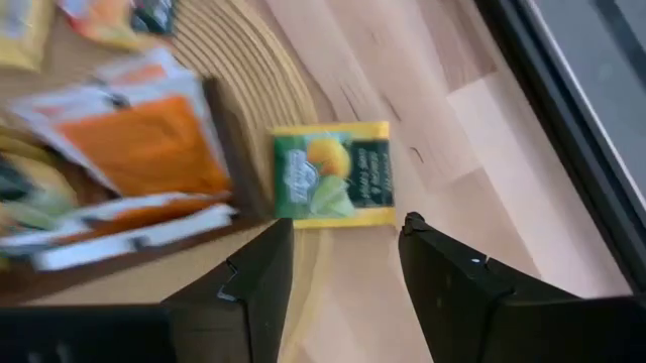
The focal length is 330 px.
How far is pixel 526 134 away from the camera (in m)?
0.231

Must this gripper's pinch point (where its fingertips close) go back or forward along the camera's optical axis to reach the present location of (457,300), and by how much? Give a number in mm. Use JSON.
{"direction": "back", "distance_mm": 39}

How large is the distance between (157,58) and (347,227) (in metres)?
0.143

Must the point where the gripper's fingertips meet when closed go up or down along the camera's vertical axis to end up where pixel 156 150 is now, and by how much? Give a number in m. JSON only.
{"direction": "up", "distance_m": 0.032}

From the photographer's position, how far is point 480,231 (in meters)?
0.223

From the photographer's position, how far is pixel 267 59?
0.717 ft

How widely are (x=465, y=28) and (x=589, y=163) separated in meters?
0.126

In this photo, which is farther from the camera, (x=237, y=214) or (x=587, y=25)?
(x=587, y=25)

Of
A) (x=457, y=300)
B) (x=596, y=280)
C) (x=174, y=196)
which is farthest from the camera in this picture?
(x=596, y=280)

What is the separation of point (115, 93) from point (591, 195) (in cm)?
29.1

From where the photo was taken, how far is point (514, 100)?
0.233m

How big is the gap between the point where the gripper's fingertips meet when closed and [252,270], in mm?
47

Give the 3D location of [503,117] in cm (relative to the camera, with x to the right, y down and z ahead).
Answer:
(12.9, -4.4, 23.1)

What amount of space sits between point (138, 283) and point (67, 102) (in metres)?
0.119

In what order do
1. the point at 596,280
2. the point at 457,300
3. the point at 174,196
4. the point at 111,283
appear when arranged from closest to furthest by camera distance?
the point at 457,300, the point at 174,196, the point at 111,283, the point at 596,280

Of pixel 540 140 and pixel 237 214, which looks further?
pixel 540 140

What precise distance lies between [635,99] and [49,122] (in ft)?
1.157

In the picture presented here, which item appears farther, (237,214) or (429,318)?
(237,214)

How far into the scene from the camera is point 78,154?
0.145 m

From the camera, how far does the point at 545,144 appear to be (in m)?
0.232

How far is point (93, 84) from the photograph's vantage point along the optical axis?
0.453ft

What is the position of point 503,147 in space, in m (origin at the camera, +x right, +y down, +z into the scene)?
(0.128, -0.022, 0.229)

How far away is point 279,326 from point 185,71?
11.2 cm

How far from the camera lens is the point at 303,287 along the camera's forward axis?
208mm

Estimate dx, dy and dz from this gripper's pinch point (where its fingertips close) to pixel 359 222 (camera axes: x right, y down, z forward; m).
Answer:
(0.014, 0.009, 0.102)

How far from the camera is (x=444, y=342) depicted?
0.077m

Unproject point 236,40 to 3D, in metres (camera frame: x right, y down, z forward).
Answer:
(-0.056, -0.093, 0.219)
